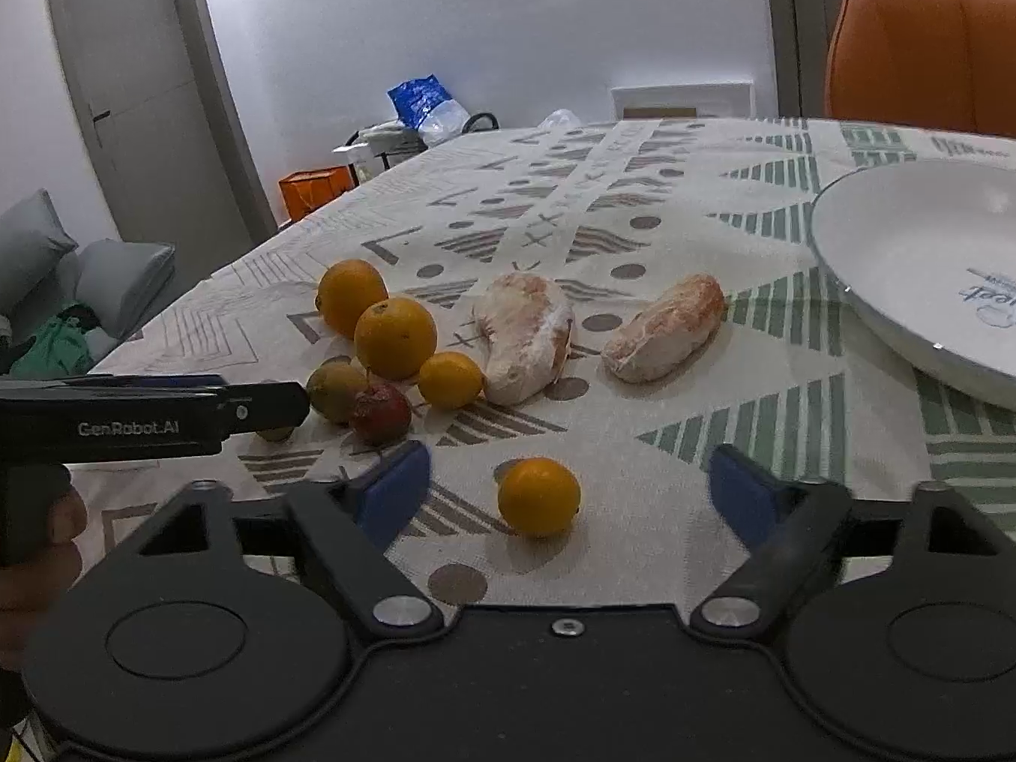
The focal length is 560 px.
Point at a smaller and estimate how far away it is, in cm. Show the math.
Location: (665, 329)
Endpoints: (647, 307), (687, 360)
Span in pixels = √((687 - 647)² + (360 - 307)²) = 66 px
Real span ≈ 2.8 cm
Distance = focal length · real span / span in pixels = 560 · 2.8 / 66 = 23.8 cm
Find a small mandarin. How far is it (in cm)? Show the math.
Location: (450, 380)
Endpoints: (439, 353), (461, 407)
Span in pixels = √((461 - 439)² + (407 - 353)²) = 58 px
Real span ≈ 2.4 cm
Distance = focal length · real span / span in pixels = 560 · 2.4 / 58 = 23.2 cm
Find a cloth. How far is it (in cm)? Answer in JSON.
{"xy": [740, 412], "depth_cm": 19.3}
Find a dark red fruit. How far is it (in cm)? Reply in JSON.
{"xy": [381, 412], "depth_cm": 20.9}
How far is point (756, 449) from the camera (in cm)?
17.7
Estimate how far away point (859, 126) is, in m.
0.45
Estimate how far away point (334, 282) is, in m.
0.28
